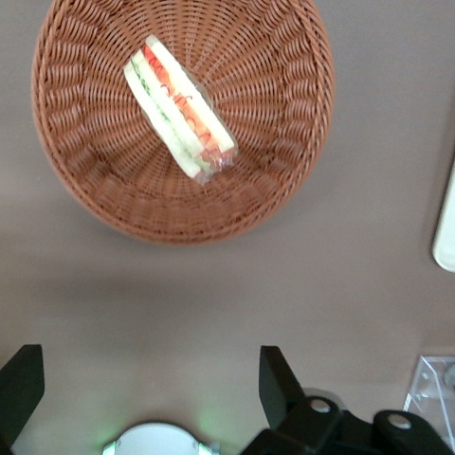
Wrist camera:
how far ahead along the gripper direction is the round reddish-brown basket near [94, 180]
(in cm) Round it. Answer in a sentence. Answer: The gripper's remaining advance to be level with the round reddish-brown basket near [94, 180] is 26 cm.
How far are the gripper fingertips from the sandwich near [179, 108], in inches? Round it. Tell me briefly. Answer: The sandwich near [179, 108] lies roughly 9 in from the fingertips.
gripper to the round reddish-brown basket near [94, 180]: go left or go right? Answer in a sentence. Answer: To grasp the round reddish-brown basket near [94, 180], the jaws have to slide left.
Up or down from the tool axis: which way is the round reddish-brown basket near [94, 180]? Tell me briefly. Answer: The gripper should go up.
